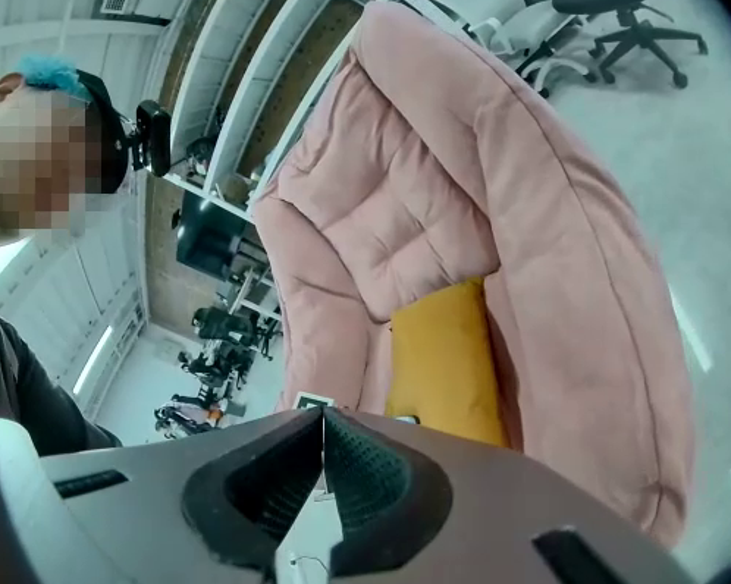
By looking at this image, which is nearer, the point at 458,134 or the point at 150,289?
the point at 458,134

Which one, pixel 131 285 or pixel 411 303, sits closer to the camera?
pixel 411 303

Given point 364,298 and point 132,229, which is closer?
point 364,298

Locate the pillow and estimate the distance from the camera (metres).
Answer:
(452, 357), 0.357 metres

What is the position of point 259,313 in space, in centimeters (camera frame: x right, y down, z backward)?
(-154.9, 30.8, -299.8)

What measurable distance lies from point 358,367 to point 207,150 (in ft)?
6.58

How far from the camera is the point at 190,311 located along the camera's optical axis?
376.8cm

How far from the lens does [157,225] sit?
7.695 feet

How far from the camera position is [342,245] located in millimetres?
590

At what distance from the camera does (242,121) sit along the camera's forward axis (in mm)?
1406

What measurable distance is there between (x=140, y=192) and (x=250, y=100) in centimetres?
214.0

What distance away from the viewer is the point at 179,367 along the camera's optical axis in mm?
3941

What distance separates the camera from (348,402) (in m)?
0.46

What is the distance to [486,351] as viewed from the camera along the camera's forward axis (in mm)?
351

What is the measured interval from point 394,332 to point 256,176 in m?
1.77

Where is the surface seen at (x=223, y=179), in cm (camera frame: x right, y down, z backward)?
(-134.1, -113.2, -177.8)

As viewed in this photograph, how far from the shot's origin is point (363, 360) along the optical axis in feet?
1.73

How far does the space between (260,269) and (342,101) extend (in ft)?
9.38
